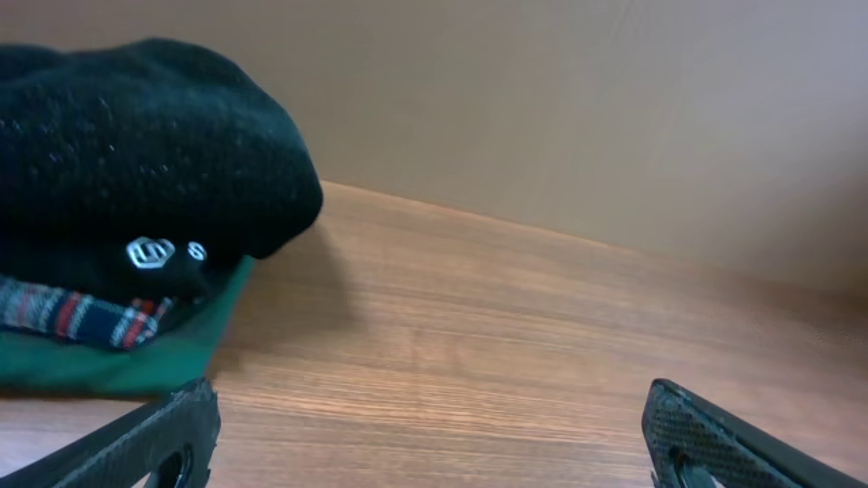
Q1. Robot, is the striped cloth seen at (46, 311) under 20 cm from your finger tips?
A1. no

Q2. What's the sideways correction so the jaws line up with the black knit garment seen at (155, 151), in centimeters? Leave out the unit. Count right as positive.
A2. -15.7

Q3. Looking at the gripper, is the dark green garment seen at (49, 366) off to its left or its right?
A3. left

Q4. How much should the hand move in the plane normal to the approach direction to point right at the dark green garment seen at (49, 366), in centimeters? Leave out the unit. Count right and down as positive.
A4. -21.3, 9.5

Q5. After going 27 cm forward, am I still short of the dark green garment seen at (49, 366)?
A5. no

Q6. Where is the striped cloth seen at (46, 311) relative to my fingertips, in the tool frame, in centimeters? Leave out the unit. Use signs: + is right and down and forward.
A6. -21.2, 6.5, 12.7

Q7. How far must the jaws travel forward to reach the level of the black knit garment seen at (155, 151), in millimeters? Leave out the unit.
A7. 174

